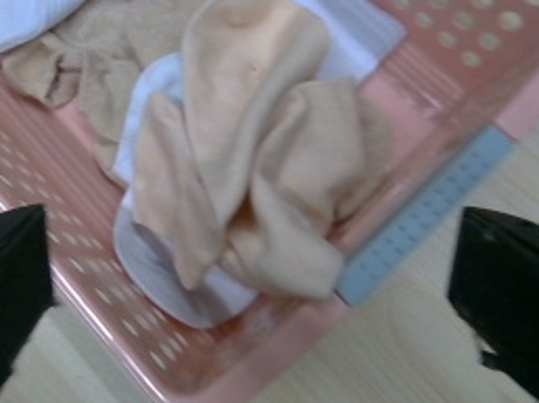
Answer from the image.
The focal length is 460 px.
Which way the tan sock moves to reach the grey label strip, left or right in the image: right.
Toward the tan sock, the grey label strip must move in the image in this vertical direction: up.
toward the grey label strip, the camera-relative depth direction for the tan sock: closer
